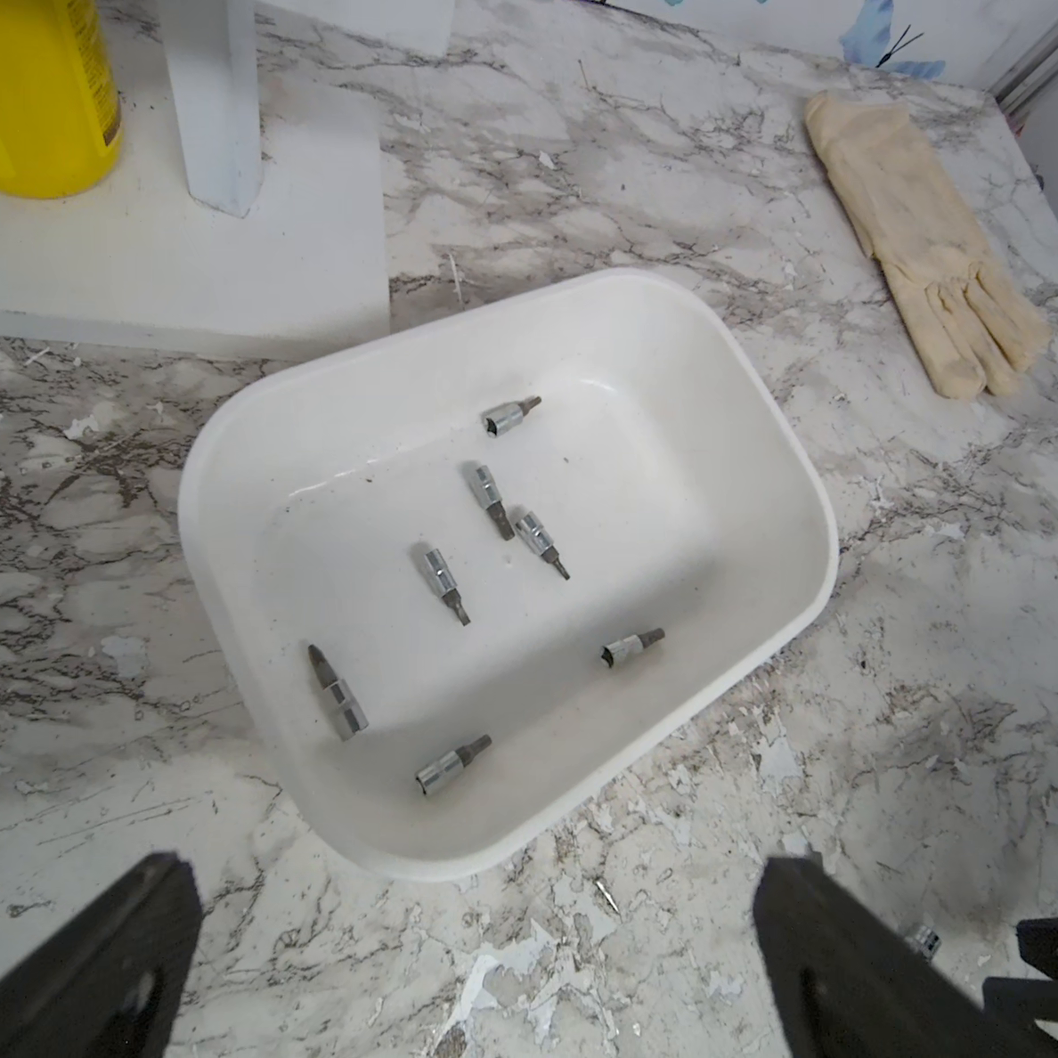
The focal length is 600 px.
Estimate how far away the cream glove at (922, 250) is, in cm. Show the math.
Physical size ≈ 24.6 cm
Edges: (820, 94), (1013, 389)
Size in pixels = √((1013 - 820)² + (389 - 94)²) = 353 px
Depth = focal length × physical size / size in pixels = 600 × 24.6 / 353 = 41.8 cm
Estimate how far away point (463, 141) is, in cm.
35.5
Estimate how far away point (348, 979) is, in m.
0.21
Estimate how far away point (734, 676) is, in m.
0.22
